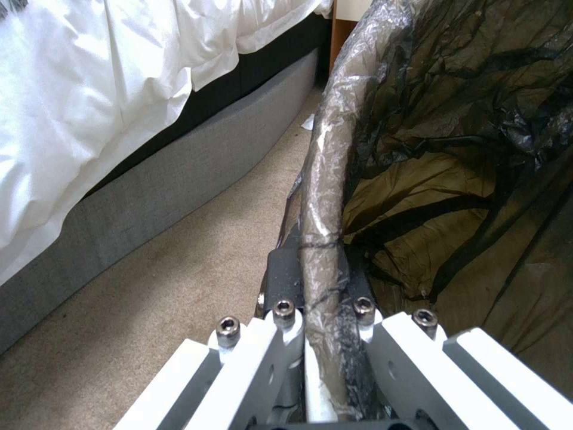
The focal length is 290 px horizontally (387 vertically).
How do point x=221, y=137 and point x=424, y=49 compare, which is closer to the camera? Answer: point x=424, y=49
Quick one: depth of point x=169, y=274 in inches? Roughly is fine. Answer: roughly 26 in
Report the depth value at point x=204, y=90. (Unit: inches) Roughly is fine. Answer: roughly 29 in
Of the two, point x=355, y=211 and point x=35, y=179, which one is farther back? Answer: point x=35, y=179
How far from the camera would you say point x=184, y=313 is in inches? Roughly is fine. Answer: roughly 24 in
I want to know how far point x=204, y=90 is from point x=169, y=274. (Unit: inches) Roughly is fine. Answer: roughly 14 in
